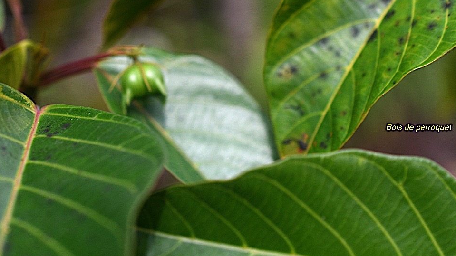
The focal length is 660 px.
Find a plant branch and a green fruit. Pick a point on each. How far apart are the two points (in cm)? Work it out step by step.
Plant branch: pixel (84, 65), depth ≈ 19.2 cm
Green fruit: pixel (142, 82), depth ≈ 18.6 cm
Gap across the image ≈ 1.8 cm
Depth gap = 19.2 − 18.6 = 0.6 cm
Straight-line distance = √(gap across the image² + depth gap²) = √(1.8² + 0.6²) = 1.9 cm
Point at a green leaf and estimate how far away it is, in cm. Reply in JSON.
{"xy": [197, 117], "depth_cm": 20.0}
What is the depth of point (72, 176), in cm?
13.1
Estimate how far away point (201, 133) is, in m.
0.195
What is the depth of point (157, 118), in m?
0.196
